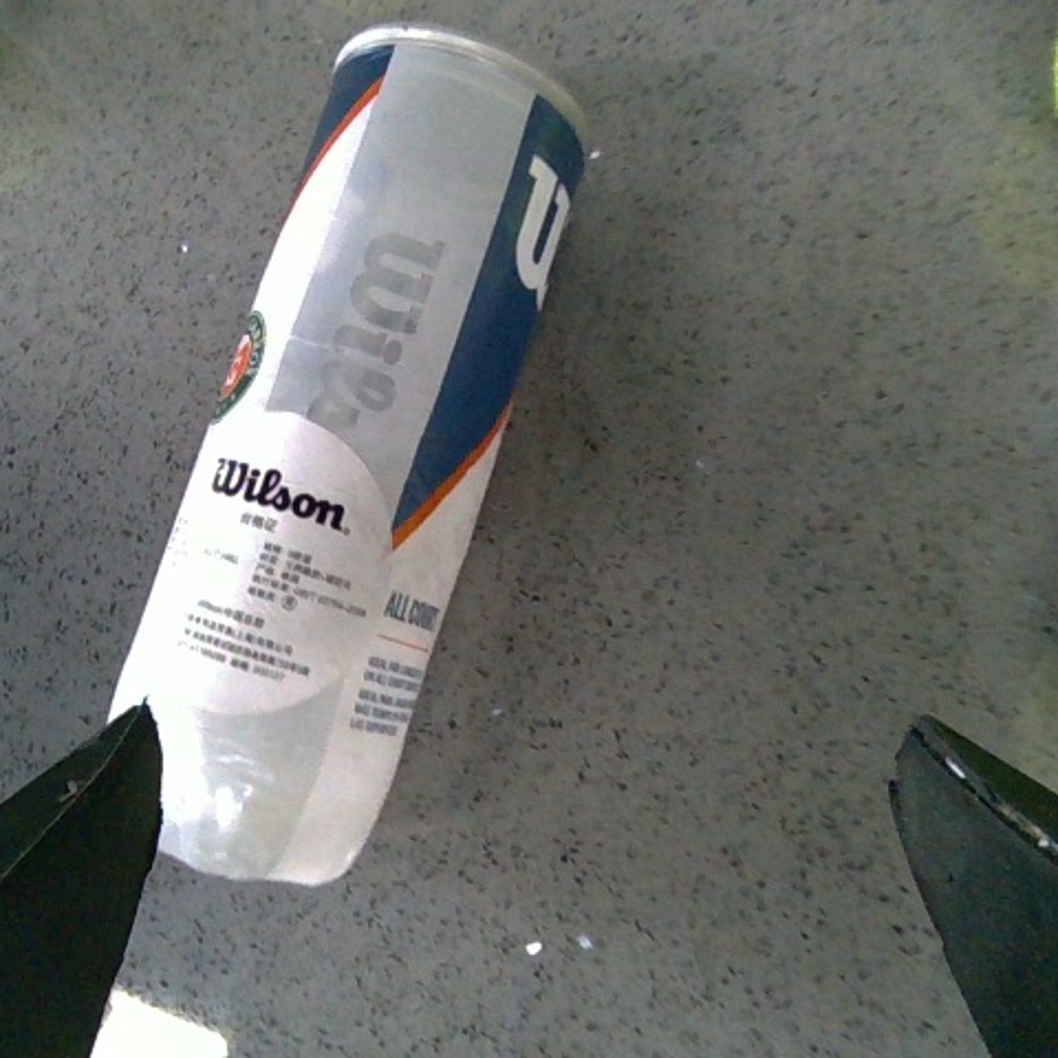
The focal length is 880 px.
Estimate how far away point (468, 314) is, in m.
0.213
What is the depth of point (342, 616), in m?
0.200
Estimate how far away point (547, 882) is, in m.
0.237
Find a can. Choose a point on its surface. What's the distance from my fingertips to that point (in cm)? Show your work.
Where the fingertips would meet: pixel (510, 736), depth ≈ 10.0 cm
Can: pixel (331, 505), depth ≈ 20.1 cm
Ahead = object depth − fingertip depth = 20.1 − 10.0 = 10.1 cm
Right of the fingertips ≈ -3.3 cm
Down from the fingertips ≈ -3.0 cm
Total distance = √(ahead² + right² + down²) = √(10.1² + (-3.3)² + (-3.0)²) = 11.0 cm
